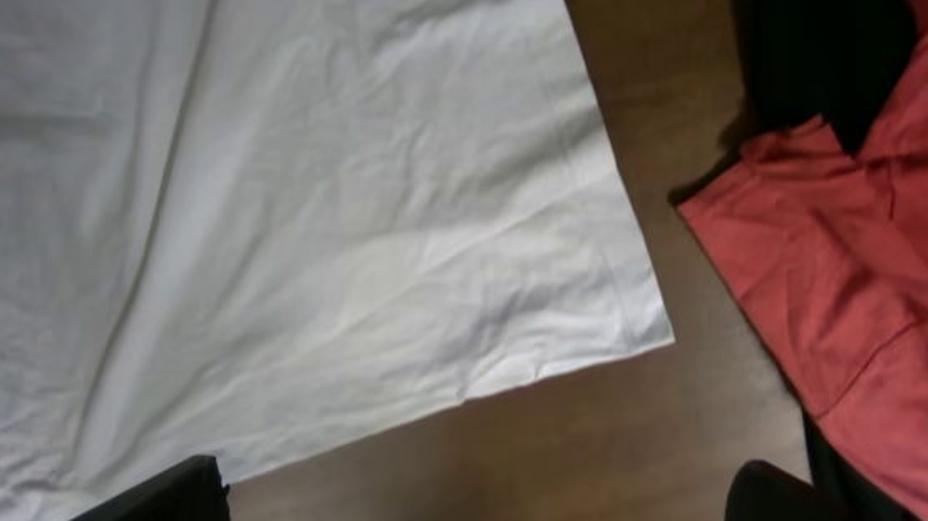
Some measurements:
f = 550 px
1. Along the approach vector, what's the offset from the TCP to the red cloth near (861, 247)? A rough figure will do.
Approximately 194 mm.
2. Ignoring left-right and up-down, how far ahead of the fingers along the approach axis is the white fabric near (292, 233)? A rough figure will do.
Approximately 270 mm.
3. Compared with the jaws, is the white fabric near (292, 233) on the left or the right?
Left.
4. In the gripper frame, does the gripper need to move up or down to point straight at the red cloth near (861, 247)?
Down.
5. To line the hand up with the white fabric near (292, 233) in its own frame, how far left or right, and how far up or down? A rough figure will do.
Left by 124 mm, then down by 45 mm.
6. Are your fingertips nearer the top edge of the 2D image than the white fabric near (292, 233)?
No.
